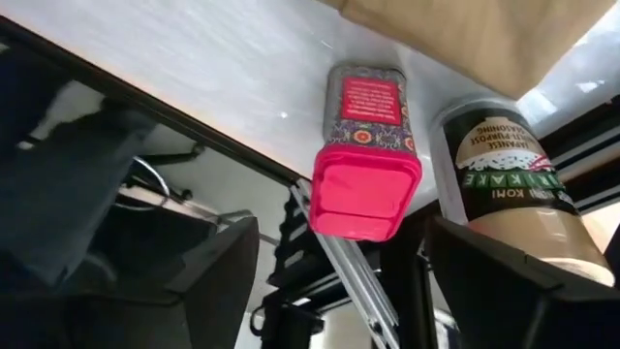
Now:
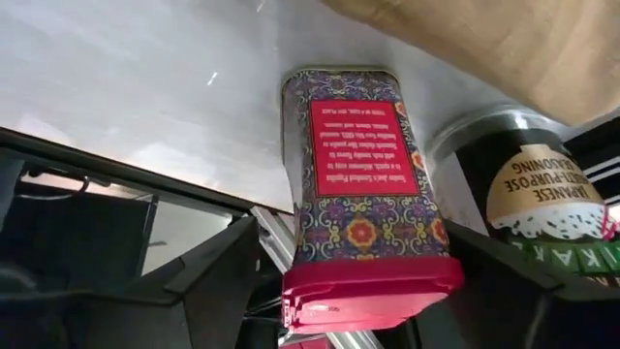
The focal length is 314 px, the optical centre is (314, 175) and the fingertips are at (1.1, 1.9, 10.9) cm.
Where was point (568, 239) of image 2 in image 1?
[503, 169]
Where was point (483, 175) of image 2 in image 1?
[458, 137]
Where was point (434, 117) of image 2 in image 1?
[431, 103]
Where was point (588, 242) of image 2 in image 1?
[517, 171]
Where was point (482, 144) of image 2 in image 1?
[460, 118]
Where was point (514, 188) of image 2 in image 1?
[476, 142]
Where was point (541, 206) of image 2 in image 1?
[490, 151]
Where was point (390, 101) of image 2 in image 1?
[395, 82]
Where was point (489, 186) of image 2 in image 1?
[460, 143]
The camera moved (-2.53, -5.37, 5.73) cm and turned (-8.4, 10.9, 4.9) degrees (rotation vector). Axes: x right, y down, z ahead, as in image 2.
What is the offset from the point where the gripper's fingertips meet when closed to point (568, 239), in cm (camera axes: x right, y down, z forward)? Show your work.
In image 1: (503, 169)
Lens distortion: small
With the camera's turn undone = (503, 169) rotated by (8.4, -10.9, -4.9) degrees = (429, 112)
Shift in x = 429 - 568 = -139 px
Pixels from centre = 429 - 314 = 115 px
Depth = (focal length * move right - pixels from centre * move ahead) / shift = (314 * (-2.53) - 115 * 5.73) / (-139) = (-794.42 - 658.95) / (-139) = -1453.37 / (-139) = 10.5 cm
Right of the camera = (x - centre x) * depth / focal length = (568 - 314) * 10.5 / 314 = 8.5 cm
Down from the camera = (y - centre y) * depth / focal length = (239 - 175) * 10.5 / 314 = 2.1 cm
Offset = (right, down, depth) - fingertips = (8.5, 2.1, 10.5) - (1.1, 1.9, 10.9) = (7.4, 0.2, -0.4) cm
Between the fingers? no
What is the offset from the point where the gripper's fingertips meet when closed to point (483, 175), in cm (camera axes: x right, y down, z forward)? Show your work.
In image 1: (458, 137)
Lens distortion: small
With the camera's turn undone = (458, 137) rotated by (8.4, -10.9, -4.9) degrees = (388, 84)
Shift in x = 388 - 483 = -95 px
Pixels from centre = 388 - 314 = 74 px
Depth = (focal length * move right - pixels from centre * move ahead) / shift = (314 * (-2.53) - 74 * 5.73) / (-95) = (-794.42 - 424.02) / (-95) = -1218.44 / (-95) = 12.8 cm
Right of the camera = (x - centre x) * depth / focal length = (483 - 314) * 12.8 / 314 = 6.9 cm
Down from the camera = (y - centre y) * depth / focal length = (175 - 175) * 12.8 / 314 = 0.0 cm
Offset = (right, down, depth) - fingertips = (6.9, 0.0, 12.8) - (1.1, 1.9, 10.9) = (5.8, -1.9, 1.9) cm
Between the fingers? no
